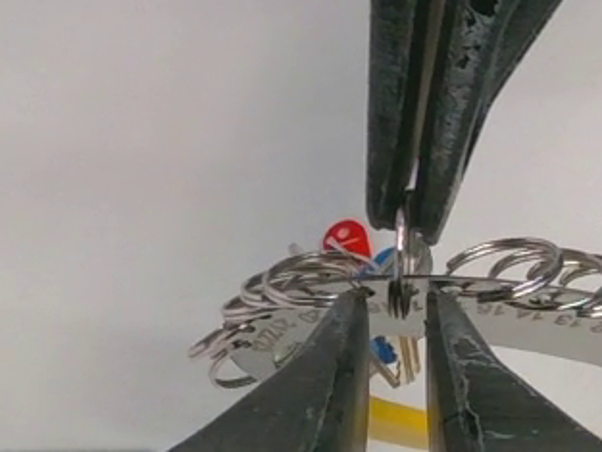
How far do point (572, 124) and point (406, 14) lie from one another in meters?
0.278

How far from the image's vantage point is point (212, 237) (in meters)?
0.430

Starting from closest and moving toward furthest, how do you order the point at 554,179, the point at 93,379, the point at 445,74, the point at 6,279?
the point at 445,74 → the point at 554,179 → the point at 93,379 → the point at 6,279

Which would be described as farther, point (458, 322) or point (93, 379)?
point (93, 379)

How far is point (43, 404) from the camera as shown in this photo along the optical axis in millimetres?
430

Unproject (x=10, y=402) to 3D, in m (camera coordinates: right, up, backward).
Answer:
(-0.144, -0.089, -0.438)

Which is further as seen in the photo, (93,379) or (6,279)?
(6,279)

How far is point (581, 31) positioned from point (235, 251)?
0.203 meters

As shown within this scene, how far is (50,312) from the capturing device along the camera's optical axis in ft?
1.485

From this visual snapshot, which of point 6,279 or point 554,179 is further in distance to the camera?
point 6,279

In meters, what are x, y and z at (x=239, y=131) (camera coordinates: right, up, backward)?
(-0.031, 0.051, -0.453)

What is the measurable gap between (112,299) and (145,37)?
16.8cm

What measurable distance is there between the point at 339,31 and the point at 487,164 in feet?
0.408

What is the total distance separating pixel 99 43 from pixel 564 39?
0.938 ft

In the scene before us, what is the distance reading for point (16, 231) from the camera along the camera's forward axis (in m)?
0.487

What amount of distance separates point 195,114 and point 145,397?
0.158m

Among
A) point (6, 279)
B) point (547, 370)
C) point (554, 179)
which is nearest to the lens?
point (547, 370)

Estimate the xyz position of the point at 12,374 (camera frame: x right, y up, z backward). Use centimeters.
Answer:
(-14.5, -7.6, -44.5)

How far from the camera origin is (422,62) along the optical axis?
0.126 meters

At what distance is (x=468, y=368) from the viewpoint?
103 mm

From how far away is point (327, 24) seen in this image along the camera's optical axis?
1.510 feet

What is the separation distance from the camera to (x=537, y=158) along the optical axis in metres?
0.375

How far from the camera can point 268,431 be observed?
86 mm
